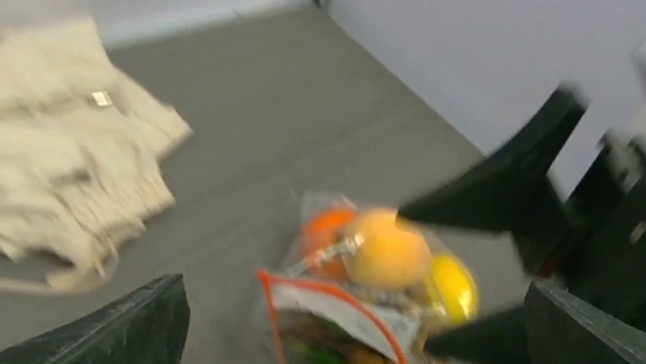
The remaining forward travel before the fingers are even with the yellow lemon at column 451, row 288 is 23.6 centimeters.
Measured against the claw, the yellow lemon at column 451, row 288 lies right.
